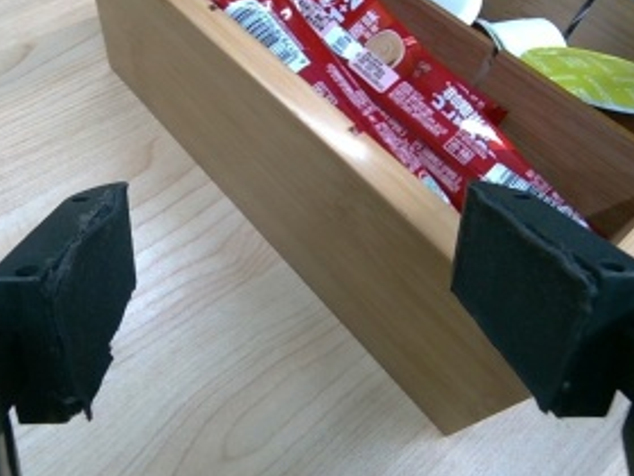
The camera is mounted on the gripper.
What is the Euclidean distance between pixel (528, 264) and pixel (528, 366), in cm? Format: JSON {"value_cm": 1.7}
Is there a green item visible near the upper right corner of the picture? Yes, a green item is visible near the upper right corner.
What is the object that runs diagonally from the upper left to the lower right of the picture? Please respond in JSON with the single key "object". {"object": "wooden box"}
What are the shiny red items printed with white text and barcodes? Red sachets
